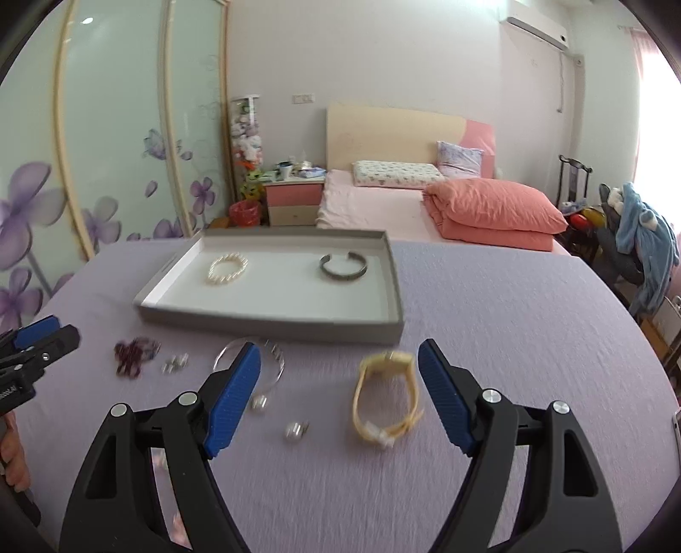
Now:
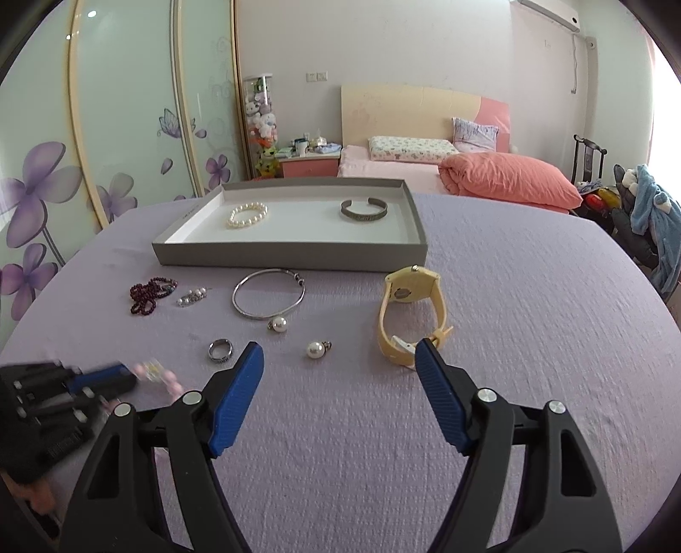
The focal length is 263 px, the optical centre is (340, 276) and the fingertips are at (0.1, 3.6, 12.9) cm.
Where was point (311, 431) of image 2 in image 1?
[293, 504]
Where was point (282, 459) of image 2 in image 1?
[269, 526]
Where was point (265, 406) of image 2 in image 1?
[250, 480]
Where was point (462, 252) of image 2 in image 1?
[441, 316]
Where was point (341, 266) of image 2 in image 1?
[318, 340]
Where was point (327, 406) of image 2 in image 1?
[306, 482]
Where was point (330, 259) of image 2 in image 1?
[307, 335]
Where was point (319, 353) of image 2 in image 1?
[297, 436]
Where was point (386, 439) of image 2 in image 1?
[358, 511]
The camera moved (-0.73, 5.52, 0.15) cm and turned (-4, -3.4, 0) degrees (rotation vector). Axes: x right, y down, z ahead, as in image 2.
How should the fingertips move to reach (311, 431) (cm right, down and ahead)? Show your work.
In image 1: (293, 504)
Lens distortion: too large to triangulate
Estimated depth: about 14.2 cm
Right of the camera: about -1.8 cm
Down from the camera: about 9.7 cm
Offset = (right, down, depth) - fingertips = (-1.8, 9.7, 14.2) - (0.1, 3.6, 12.9) = (-1.9, 6.1, 1.3) cm
Between the fingers? no
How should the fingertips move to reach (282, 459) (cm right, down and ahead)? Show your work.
In image 1: (269, 526)
Lens distortion: too large to triangulate
Estimated depth: about 12.6 cm
Right of the camera: about -3.4 cm
Down from the camera: about 10.9 cm
Offset = (right, down, depth) - fingertips = (-3.4, 10.9, 12.6) - (0.1, 3.6, 12.9) = (-3.5, 7.3, -0.3) cm
Between the fingers? no
